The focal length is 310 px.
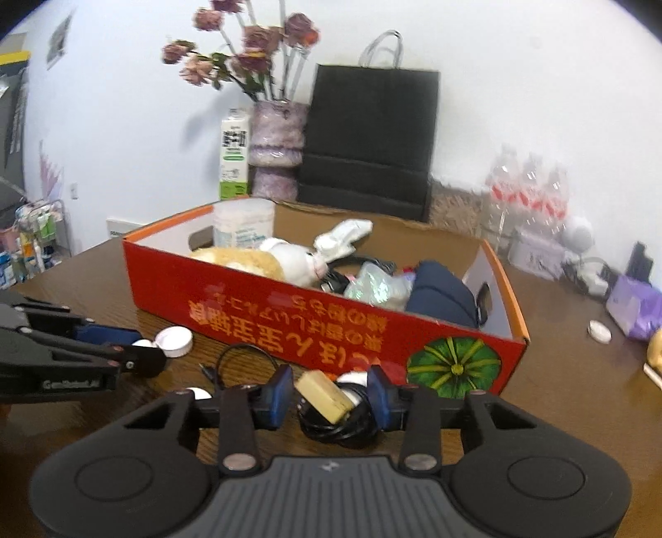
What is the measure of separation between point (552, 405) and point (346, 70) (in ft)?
2.040

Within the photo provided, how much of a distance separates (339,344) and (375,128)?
47.2 cm

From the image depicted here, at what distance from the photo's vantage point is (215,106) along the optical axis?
695mm

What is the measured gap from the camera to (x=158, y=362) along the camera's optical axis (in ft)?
0.624

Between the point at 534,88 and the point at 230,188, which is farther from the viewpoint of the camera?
the point at 230,188

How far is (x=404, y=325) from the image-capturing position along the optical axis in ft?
0.563

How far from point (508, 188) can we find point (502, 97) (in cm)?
20.9

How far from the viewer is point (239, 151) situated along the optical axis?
2.073 ft

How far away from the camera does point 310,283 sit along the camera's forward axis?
296mm

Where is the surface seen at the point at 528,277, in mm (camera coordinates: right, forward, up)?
(342, 457, 36)

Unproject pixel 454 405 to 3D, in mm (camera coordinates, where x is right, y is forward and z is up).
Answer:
(38, 86, -33)

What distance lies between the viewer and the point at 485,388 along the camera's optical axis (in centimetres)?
17.3

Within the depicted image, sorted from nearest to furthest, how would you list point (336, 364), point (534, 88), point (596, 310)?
point (336, 364) < point (596, 310) < point (534, 88)

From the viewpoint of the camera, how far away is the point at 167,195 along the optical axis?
88.3 centimetres

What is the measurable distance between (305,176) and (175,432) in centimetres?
59.8

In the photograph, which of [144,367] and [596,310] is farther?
[596,310]

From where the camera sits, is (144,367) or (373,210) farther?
(373,210)

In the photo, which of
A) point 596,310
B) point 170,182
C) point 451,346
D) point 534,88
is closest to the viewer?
point 451,346

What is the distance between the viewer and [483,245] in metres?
0.333

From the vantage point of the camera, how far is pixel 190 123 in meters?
0.743

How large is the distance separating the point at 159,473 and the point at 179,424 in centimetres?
2.2

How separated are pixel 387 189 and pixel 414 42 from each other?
364 millimetres

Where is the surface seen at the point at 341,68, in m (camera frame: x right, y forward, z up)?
(0.019, 0.478, 0.449)
